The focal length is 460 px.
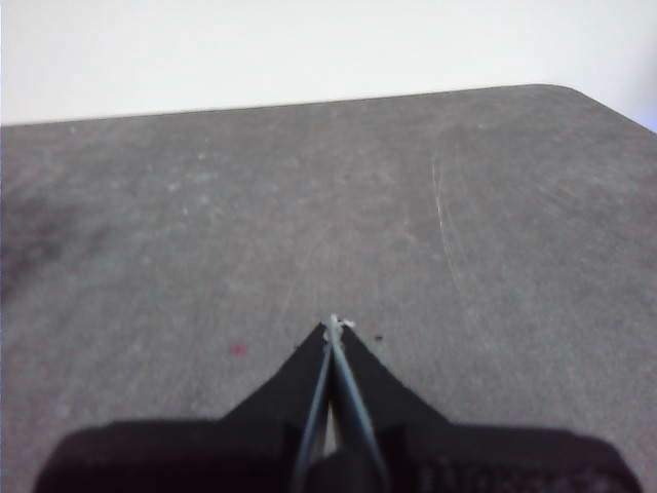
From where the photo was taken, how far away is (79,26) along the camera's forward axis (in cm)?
65.0

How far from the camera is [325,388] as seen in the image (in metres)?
0.106

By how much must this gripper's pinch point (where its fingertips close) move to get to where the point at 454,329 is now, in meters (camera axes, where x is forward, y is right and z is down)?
(0.181, 0.076, 0.026)

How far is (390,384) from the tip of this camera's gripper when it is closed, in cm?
3.1

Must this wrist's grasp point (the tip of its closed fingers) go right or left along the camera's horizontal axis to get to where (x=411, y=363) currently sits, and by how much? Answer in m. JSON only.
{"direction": "right", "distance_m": 0.044}

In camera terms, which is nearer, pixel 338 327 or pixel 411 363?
pixel 338 327

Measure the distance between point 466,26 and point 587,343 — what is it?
1.842 ft

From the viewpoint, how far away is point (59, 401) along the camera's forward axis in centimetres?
27.0

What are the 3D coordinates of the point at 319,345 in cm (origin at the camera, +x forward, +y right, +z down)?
(11.0, -0.4, 2.4)

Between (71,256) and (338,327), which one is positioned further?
(71,256)

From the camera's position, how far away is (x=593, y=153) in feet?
1.716

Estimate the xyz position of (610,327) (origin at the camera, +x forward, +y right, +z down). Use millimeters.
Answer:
(300, 176, 53)

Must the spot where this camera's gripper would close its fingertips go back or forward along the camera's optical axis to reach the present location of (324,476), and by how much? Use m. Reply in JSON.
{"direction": "back", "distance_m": 0.032}

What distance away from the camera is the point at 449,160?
529 millimetres

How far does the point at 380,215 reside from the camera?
1.418 ft

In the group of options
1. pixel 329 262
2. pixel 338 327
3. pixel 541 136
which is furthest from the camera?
pixel 541 136

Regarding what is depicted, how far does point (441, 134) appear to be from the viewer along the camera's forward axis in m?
0.599

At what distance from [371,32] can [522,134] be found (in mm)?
273

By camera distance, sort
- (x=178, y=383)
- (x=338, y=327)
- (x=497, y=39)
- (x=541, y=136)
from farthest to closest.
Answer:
(x=497, y=39), (x=541, y=136), (x=178, y=383), (x=338, y=327)

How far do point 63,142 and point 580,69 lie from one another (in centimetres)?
78.2

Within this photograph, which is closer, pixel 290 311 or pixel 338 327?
pixel 338 327

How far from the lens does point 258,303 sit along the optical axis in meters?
0.335

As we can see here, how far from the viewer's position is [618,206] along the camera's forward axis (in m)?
0.424

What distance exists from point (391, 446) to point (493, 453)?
1.5cm

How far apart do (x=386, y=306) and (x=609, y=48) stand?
65.9cm

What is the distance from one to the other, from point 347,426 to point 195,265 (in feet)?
0.995

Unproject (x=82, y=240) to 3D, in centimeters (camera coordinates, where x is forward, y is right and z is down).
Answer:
(41.7, -22.8, -0.4)
